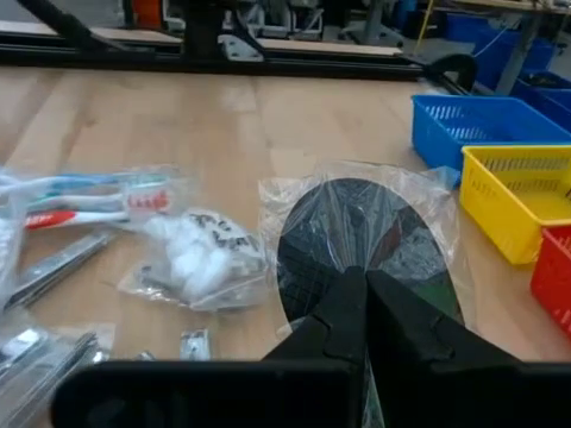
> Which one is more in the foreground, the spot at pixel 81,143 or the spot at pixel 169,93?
spot at pixel 81,143
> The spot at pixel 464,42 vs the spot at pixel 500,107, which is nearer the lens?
spot at pixel 500,107
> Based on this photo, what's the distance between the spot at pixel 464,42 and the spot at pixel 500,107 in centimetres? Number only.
360.3
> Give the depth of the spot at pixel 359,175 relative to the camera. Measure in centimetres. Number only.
13.1
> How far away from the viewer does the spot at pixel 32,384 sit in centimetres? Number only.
19.7
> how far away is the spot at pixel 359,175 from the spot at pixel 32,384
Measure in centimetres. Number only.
18.8
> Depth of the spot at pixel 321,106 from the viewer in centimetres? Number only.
51.1
